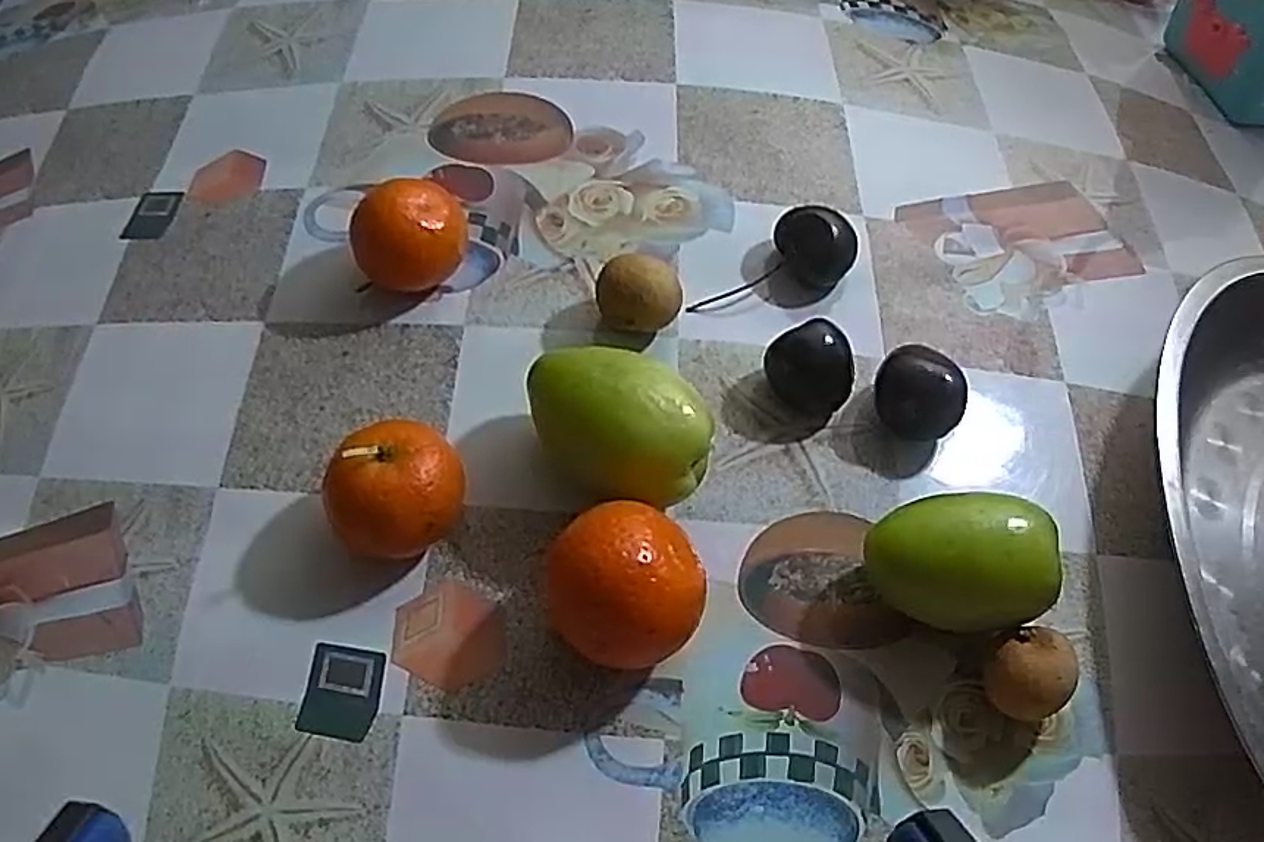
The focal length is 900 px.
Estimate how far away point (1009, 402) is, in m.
0.252
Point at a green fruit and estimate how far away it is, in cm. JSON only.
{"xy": [960, 564], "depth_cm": 20.2}
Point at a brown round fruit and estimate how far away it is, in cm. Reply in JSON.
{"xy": [1034, 669], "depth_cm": 19.8}
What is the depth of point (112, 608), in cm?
24.8
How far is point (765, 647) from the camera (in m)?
0.229
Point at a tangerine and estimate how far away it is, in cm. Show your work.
Pixel: (626, 590)
Edge pixels: (566, 528), (683, 644)
Size in the image = sqrt((683 - 566)^2 + (644 - 528)^2) = 165 px
Physical size: about 3.9 cm
Depth = focal length * physical size / size in the image = 900 * 3.9 / 165 = 21.3 cm
